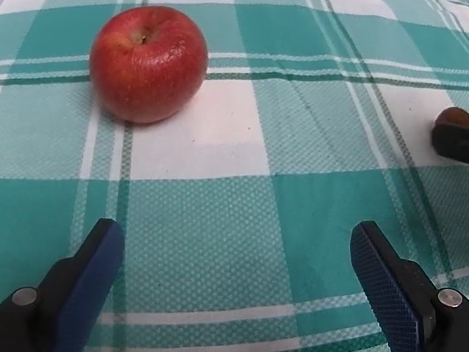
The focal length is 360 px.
the red apple at x=147, y=56, width
Answer in centimetres. -> about 6.4 centimeters
Could you estimate how far the red apple at x=147, y=56 is from the camera (centimetres)? -> about 17.2 centimeters
